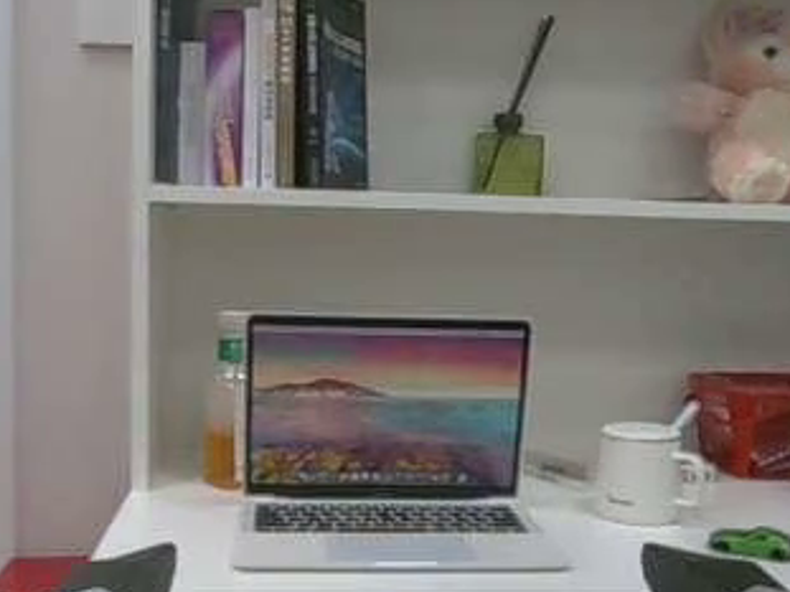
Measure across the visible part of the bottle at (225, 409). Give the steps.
Real size ≈ 20.0 cm
Edge pixels: (220, 486), (232, 313)
Size in the image = √((232 - 220)² + (486 - 313)²) = 173 px
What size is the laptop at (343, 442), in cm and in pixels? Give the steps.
Real size ≈ 29.6 cm
Edge pixels: (244, 441), (518, 446)
Size in the image = √((518 - 244)² + (446 - 441)²) = 274 px
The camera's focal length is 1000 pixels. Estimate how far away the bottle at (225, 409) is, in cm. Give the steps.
Distance from the camera = focal length · real size / size in the image = 1000 · 20.0 / 173 = 115.6 cm
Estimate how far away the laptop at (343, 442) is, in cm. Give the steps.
Distance from the camera = focal length · real size / size in the image = 1000 · 29.6 / 274 = 108.0 cm
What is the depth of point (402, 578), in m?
0.875
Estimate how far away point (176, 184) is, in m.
1.178
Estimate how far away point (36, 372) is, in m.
1.361
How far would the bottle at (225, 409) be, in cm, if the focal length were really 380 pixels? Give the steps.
Distance from the camera = focal length · real size / size in the image = 380 · 20.0 / 173 = 43.9 cm
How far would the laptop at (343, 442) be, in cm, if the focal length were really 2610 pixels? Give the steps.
Distance from the camera = focal length · real size / size in the image = 2610 · 29.6 / 274 = 282.0 cm
